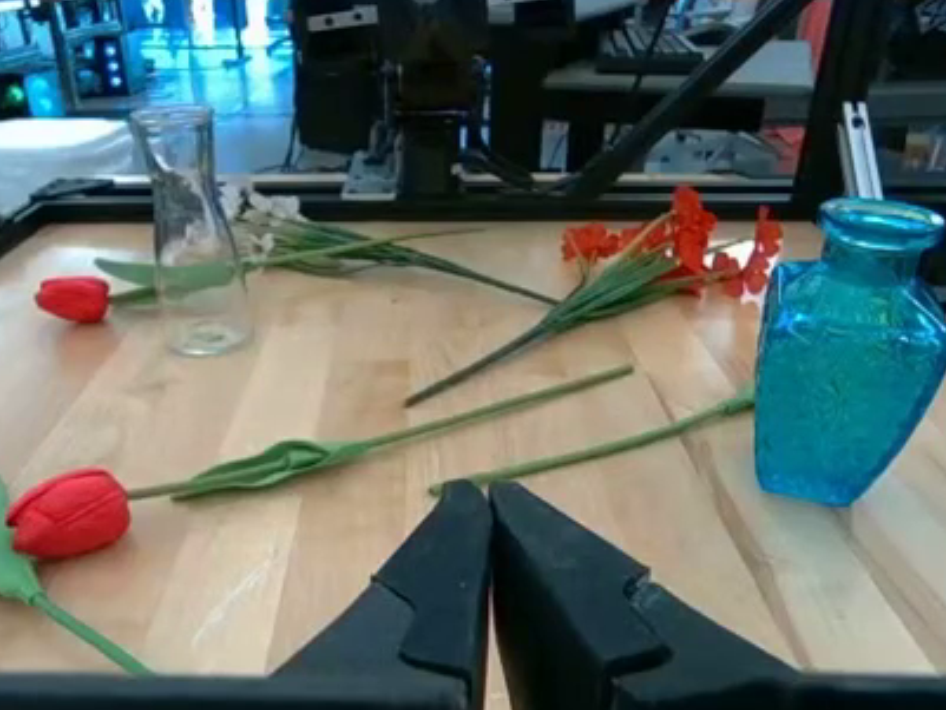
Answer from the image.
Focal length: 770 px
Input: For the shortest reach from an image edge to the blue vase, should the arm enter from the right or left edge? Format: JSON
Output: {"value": "right"}
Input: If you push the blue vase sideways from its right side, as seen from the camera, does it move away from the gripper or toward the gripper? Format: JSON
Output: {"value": "toward the gripper"}
